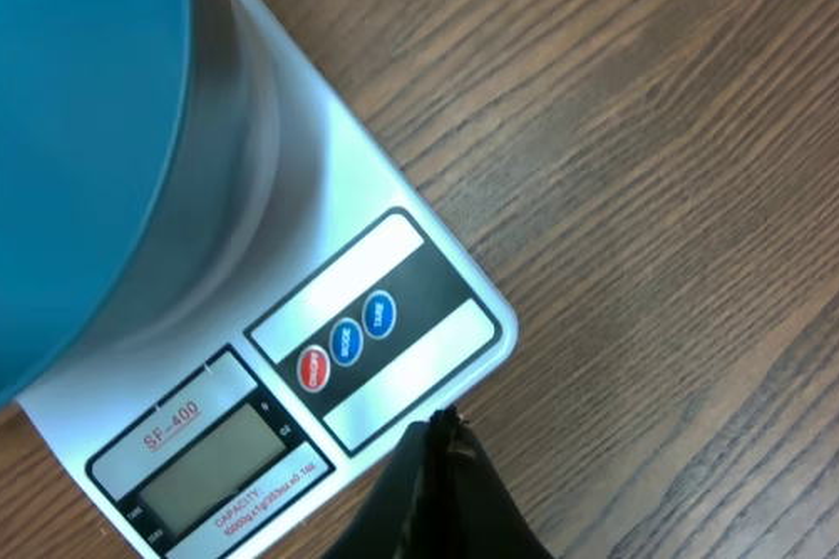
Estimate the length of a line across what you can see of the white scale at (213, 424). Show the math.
Physical size ≈ 15.1 cm
Edge pixels: (39, 429), (381, 151)
Size in pixels = √((381 − 39)² + (429 − 151)²) = 441 px
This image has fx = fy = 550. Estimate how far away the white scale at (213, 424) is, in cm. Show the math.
Distance from the camera = focal length × physical size ÷ size in pixels = 550 × 15.1 ÷ 441 = 18.8 cm
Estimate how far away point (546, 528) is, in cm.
19.0
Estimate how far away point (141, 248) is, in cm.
10.2
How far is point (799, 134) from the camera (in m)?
0.187
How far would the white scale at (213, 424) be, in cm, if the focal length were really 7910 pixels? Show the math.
Distance from the camera = focal length × physical size ÷ size in pixels = 7910 × 15.1 ÷ 441 = 270.8 cm
